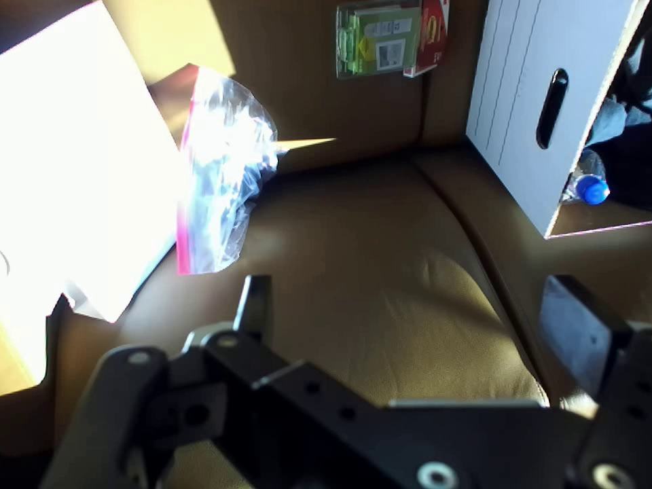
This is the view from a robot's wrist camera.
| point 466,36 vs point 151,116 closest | Point 151,116. |
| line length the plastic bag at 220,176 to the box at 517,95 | 16.2 inches. |
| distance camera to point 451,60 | 30.1 inches. |
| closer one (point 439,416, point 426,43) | Point 439,416. |
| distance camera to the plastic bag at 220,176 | 26.4 inches. |
